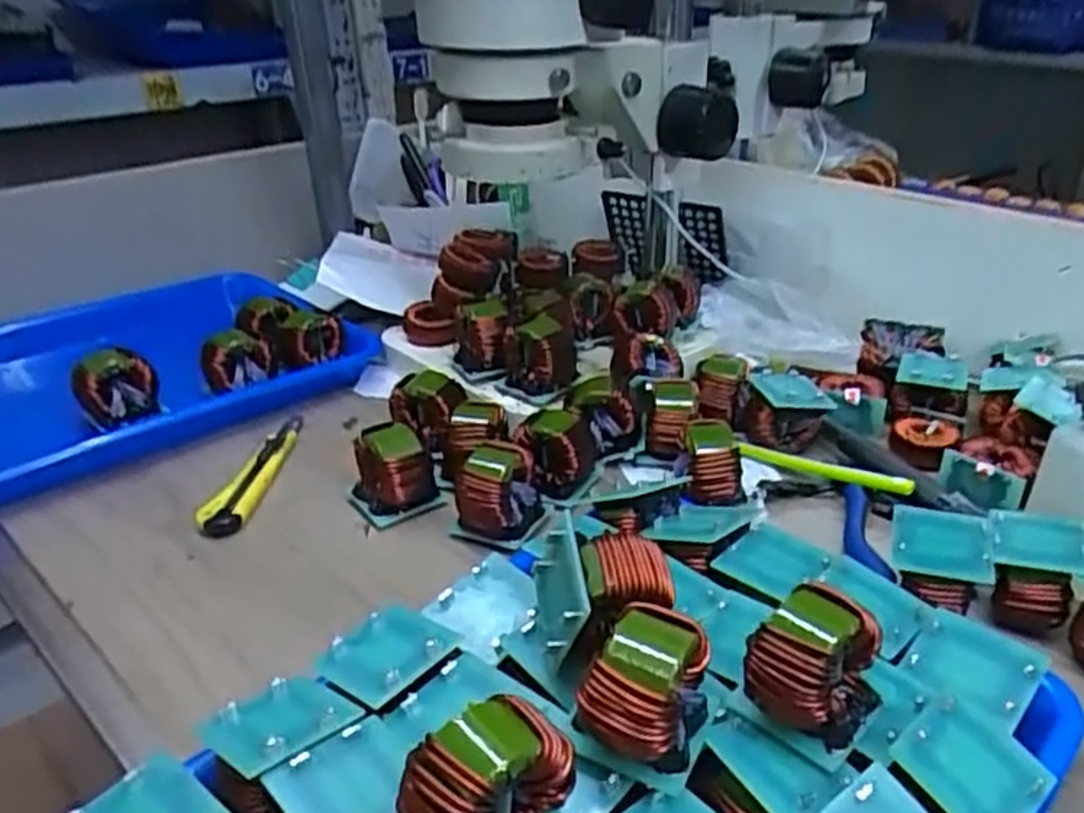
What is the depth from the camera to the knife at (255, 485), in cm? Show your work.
Opposite edges: (303, 424), (198, 532)
True size across the view: about 9.7 cm
Size in the image = sqrt((303 - 198)^2 + (532 - 424)^2) = 151 px
Focal length: about 850 px
Distance = focal length * true size / size in the image = 850 * 9.7 / 151 = 54.6 cm
